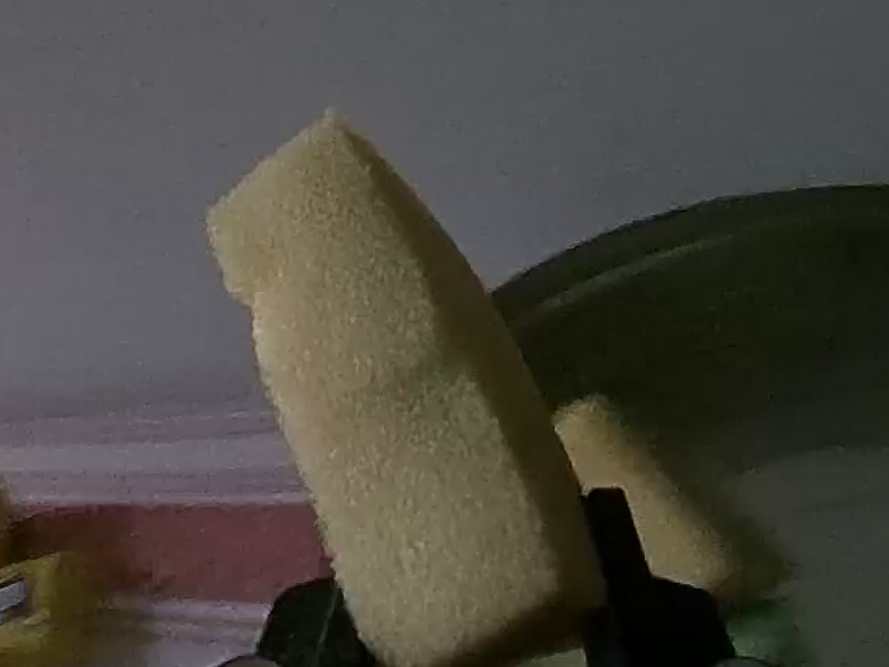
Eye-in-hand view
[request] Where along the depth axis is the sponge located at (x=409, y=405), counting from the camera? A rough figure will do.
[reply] 0.09 m
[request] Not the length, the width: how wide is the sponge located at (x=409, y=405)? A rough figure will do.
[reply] 0.03 m
